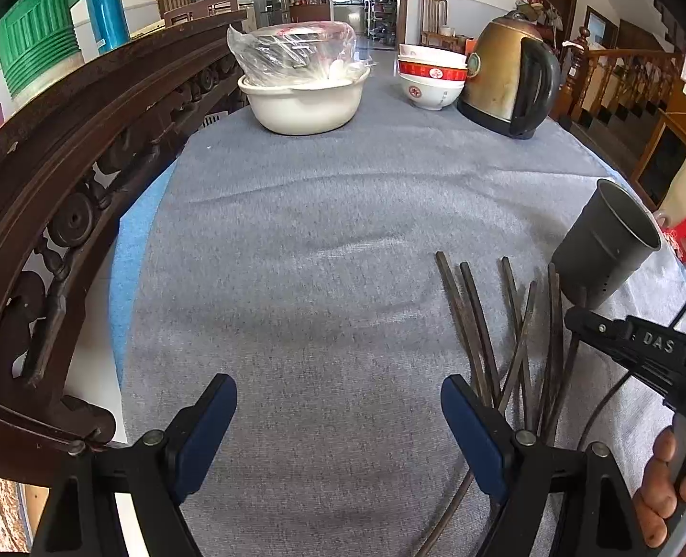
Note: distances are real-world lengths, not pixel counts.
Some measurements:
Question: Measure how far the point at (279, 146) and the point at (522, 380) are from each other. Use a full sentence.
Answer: The point at (522, 380) lies at a distance from the point at (279, 146) of about 371 mm.

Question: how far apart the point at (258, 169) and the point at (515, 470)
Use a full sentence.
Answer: Going straight from the point at (258, 169) to the point at (515, 470) covers 350 mm.

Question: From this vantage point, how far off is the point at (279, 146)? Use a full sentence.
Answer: The point at (279, 146) lies at roughly 352 mm from the camera.

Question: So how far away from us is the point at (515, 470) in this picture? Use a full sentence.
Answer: The point at (515, 470) appears at a camera distance of 52 mm.

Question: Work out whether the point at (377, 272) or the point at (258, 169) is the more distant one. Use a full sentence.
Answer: From the camera's viewpoint, the farther of the point at (377, 272) and the point at (258, 169) is the point at (258, 169).

